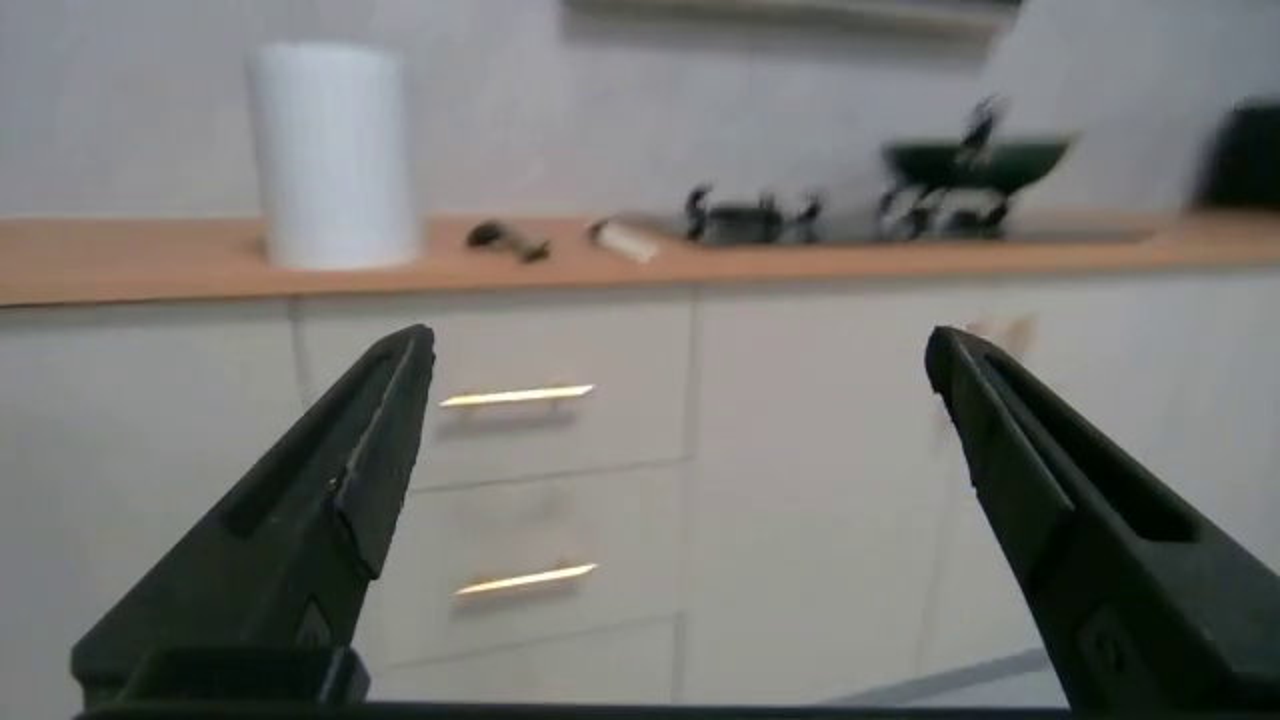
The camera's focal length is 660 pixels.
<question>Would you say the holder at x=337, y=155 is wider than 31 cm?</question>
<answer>no</answer>
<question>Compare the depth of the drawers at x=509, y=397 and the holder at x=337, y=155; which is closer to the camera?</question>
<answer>The holder, I think.</answer>
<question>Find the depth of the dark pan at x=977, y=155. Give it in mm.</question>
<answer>851 mm.</answer>
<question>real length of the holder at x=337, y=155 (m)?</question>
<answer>I'd guess 0.19 m.</answer>
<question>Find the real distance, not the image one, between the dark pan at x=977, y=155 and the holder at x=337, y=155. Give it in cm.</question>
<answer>About 76 cm, straight-line.</answer>
